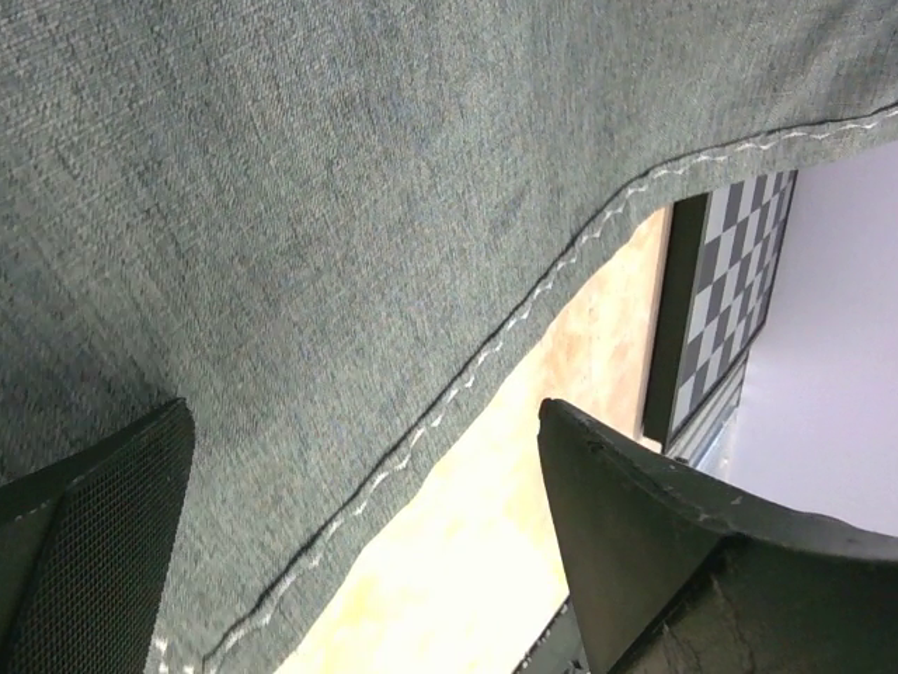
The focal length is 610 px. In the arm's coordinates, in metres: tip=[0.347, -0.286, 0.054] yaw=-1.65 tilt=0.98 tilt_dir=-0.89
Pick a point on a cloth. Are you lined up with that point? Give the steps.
Cloth: pixel (263, 207)
Spot straight below the gripper: (276, 383)
Gap right in the image ≈ -0.003 m
Gap up in the image ≈ 0.050 m
Image right, in the arm's axes = (cos(yaw), sin(yaw)) = (cos(-1.65), sin(-1.65)) = (-0.079, -0.997)
Image up, in the arm's axes = (-sin(yaw), cos(yaw)) = (0.997, -0.079)
Move = gap right × image right + gap up × image up = -0.003 × (-0.079, -0.997) + 0.050 × (0.997, -0.079) = (0.050, -0.001) m
Goal = tip + move = (0.347, -0.286) + (0.050, -0.001) = (0.397, -0.287) m
Distance to move = √(0.050² + (-0.001)²) = 0.050 m
Lined up (within 0.02 m)? 0.050 ≥ 0.02, so no
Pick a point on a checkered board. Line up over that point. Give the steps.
Checkered board: pixel (751, 204)
Spot straight below the gripper: (276, 383)
Gap right in the image ≈ 0.444 m
Gap up in the image ≈ 0.037 m
Image right, in the arm's axes = (cos(yaw), sin(yaw)) = (cos(-1.65), sin(-1.65)) = (-0.079, -0.997)
Image up, in the arm's axes = (-sin(yaw), cos(yaw)) = (0.997, -0.079)
Move = gap right × image right + gap up × image up = 0.444 × (-0.079, -0.997) + 0.037 × (0.997, -0.079) = (0.002, -0.446) m
Goal = tip + move = (0.347, -0.286) + (0.002, -0.446) = (0.349, -0.732) m
Distance to move = √(0.002² + (-0.446)²) = 0.446 m
Lined up before the move (within 0.02 m)? 0.446 ≥ 0.02, so no
